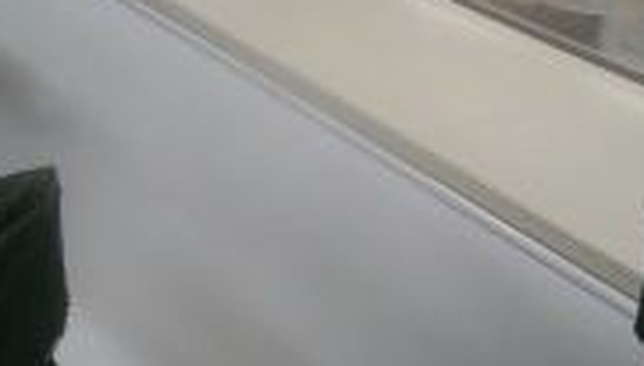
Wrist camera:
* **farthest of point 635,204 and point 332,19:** Point 332,19.
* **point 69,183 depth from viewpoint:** 22.5 centimetres.
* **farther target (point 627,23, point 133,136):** Point 133,136.
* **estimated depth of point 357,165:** 22.0 centimetres.
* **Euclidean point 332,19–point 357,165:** 5.1 centimetres.
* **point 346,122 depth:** 22.4 centimetres.
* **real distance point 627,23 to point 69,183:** 15.9 centimetres.
